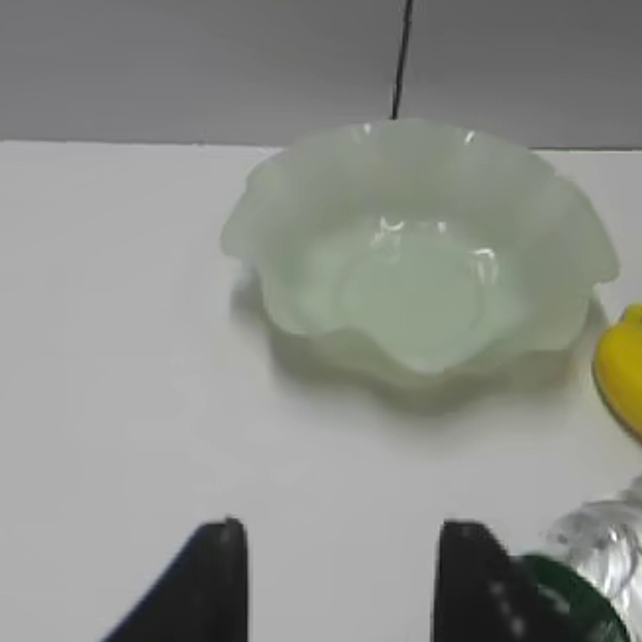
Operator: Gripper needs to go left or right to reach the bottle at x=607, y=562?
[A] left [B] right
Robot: [B] right
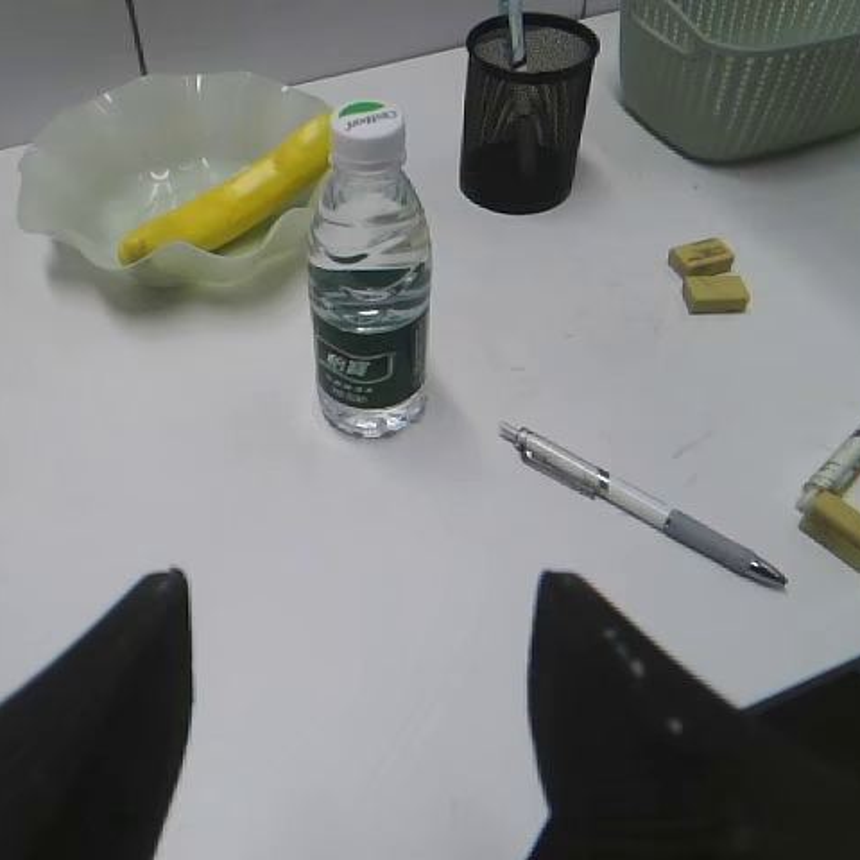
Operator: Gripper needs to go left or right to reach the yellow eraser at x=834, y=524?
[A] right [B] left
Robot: [A] right
